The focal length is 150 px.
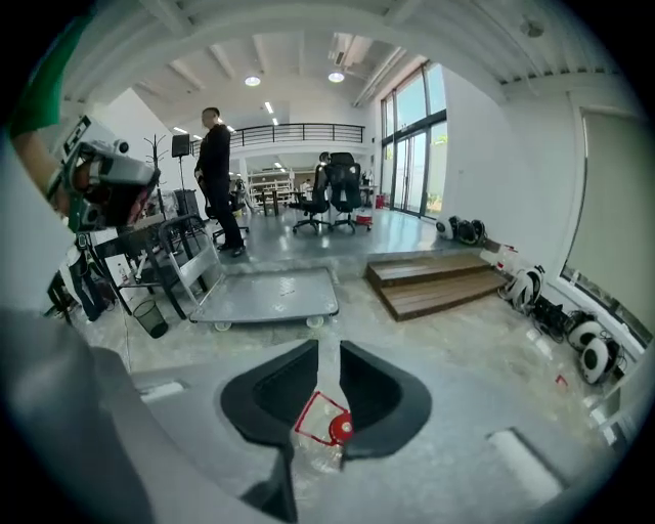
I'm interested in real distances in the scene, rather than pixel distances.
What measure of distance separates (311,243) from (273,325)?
3.661 ft

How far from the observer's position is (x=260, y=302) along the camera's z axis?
42.30 inches

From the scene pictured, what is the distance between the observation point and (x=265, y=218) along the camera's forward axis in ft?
12.079

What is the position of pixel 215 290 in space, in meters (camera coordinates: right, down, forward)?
(-1.015, 0.243, 1.169)

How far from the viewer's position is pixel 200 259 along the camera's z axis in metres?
0.977

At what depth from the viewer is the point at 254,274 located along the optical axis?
1426 mm

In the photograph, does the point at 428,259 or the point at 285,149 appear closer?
the point at 428,259

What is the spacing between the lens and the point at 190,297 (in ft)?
2.727

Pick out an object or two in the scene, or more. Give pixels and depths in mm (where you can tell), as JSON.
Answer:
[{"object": "person", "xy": [217, 154]}, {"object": "low wooden step platform", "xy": [439, 275], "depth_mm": 1402}, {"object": "jug", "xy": [319, 435]}]

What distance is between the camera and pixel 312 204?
2188 millimetres

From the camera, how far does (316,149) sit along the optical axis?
5250 mm

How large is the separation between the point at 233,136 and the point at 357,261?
7.176 metres

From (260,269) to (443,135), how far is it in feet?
14.456

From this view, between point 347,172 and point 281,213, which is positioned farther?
point 281,213

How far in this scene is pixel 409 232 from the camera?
7.759 ft

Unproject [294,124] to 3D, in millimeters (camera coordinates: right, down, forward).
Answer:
(-1405, -5339, 4708)

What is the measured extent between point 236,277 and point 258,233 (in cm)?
121.0

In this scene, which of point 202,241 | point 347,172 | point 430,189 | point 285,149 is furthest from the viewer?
point 285,149
